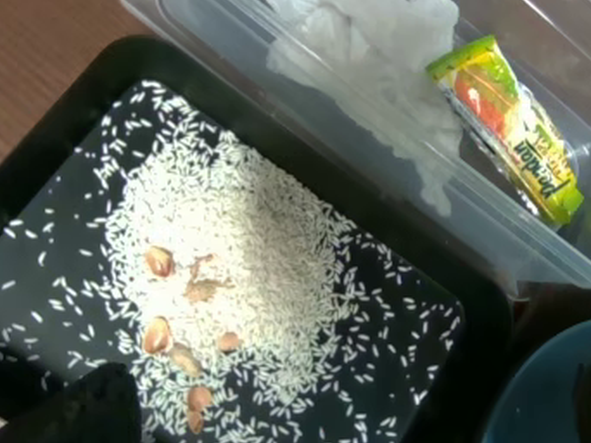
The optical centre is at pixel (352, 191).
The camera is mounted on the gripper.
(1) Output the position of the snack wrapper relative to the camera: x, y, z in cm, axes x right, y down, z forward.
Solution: 9.2, -5.5, 36.2
